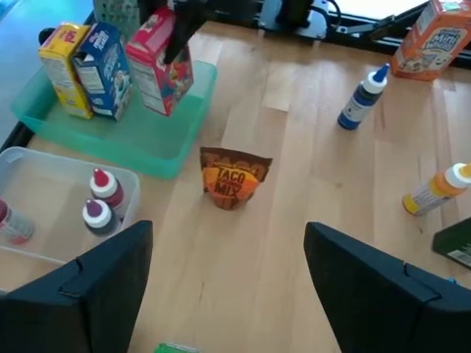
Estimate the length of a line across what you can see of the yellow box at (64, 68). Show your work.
Actual size ≈ 12.6 cm
Edge pixels: (63, 24), (66, 111)
Apparent size = √((66 - 63)² + (111 - 24)²) = 87 px
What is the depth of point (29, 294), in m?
0.059
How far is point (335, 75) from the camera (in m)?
0.568
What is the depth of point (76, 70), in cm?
42.1
